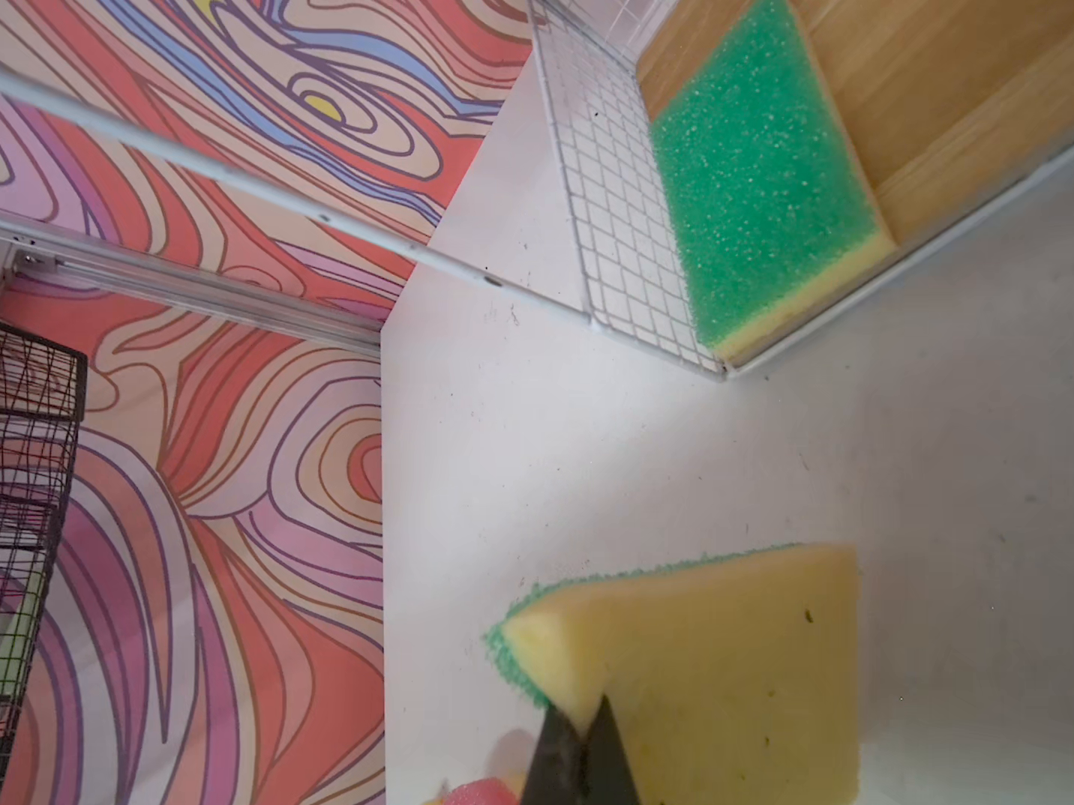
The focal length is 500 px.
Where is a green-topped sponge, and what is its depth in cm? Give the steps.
Pixel: (781, 229)
Opposite edges: (670, 214), (847, 137)
Span in pixels = √((847 - 670)² + (214 - 137)²) = 193 px
Real span ≈ 6.8 cm
Distance from the camera = focal length · real span / span in pixels = 500 · 6.8 / 193 = 17.6 cm
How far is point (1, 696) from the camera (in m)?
0.31
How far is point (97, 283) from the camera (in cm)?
55.6
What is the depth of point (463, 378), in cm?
44.6
